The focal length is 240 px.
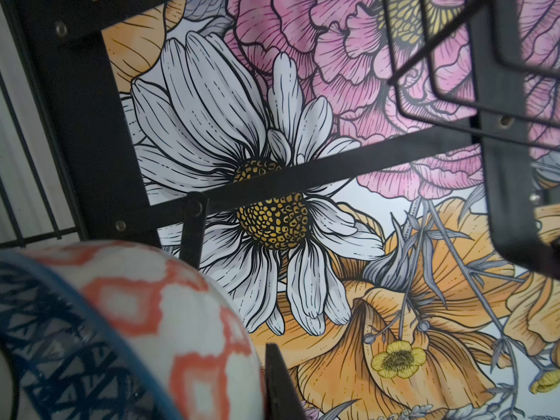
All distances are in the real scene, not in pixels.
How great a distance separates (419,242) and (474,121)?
190 mm

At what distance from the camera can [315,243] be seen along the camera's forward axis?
27.4cm

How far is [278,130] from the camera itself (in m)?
0.243

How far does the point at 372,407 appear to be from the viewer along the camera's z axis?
33.5 cm

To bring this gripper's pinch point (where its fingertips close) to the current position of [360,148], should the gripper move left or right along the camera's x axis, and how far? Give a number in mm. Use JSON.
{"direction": "right", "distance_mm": 49}

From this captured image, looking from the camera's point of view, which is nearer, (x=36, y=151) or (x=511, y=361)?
(x=36, y=151)

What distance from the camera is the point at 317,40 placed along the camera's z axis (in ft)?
0.745

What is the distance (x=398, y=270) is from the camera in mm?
284

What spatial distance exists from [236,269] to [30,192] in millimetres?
204

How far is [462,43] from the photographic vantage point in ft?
0.767

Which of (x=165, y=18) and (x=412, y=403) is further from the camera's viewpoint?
(x=412, y=403)

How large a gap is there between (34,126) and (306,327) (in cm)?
30.9

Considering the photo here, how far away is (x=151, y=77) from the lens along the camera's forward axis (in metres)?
0.228

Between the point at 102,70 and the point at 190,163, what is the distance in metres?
0.134

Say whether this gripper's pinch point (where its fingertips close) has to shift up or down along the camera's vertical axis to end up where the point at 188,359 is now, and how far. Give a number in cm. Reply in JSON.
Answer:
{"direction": "up", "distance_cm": 2.5}

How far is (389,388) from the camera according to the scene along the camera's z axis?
0.327 meters

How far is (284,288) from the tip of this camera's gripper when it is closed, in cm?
20.0

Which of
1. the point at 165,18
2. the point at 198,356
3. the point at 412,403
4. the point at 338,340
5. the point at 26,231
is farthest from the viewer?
the point at 412,403

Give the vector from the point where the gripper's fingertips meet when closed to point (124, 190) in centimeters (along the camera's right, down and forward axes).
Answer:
(-7.5, -6.6, 3.2)

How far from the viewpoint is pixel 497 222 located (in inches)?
4.56

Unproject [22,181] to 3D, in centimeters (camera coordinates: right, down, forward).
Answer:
(-12.8, -1.4, 10.3)

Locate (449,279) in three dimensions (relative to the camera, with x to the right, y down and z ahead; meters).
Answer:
(0.190, 0.075, 0.289)

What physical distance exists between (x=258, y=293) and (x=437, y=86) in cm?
26.5

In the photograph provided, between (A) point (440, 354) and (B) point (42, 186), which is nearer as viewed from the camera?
(B) point (42, 186)

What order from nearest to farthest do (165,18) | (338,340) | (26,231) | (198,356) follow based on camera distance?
(198,356), (26,231), (165,18), (338,340)

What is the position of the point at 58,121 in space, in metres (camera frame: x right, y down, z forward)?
(-0.123, -0.046, 0.119)

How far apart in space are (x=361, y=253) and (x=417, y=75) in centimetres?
16.9
